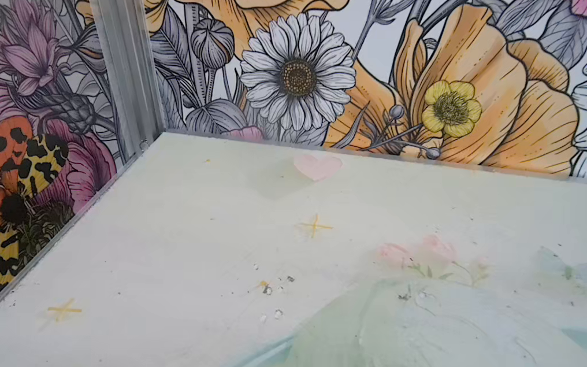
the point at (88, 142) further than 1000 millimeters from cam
No

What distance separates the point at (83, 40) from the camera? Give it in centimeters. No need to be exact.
Somewhere near 40 centimeters.

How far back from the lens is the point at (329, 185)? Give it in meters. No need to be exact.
That's 0.38 meters.

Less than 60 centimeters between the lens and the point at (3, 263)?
Yes

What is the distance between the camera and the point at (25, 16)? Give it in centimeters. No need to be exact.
The depth is 33 centimeters.

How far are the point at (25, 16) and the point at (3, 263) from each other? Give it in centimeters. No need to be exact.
Best guess: 20 centimeters.

